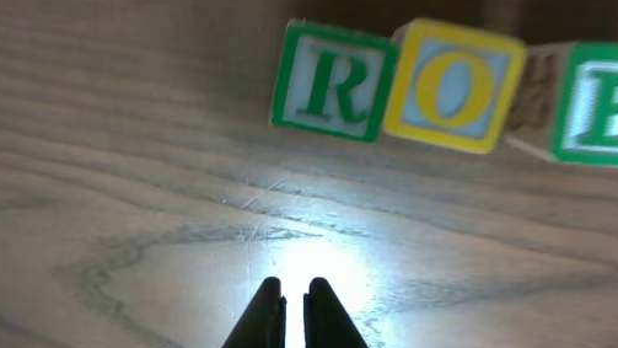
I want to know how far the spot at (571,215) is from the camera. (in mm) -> It's roughly 142 millimetres from the lens.
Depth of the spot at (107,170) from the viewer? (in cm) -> It's about 14.7 centimetres away.
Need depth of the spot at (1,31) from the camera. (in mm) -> I'd estimate 135 millimetres.
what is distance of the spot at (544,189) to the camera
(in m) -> It's roughly 0.139 metres from the lens.
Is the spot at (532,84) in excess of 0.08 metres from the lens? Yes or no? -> Yes
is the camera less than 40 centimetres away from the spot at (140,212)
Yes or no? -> Yes
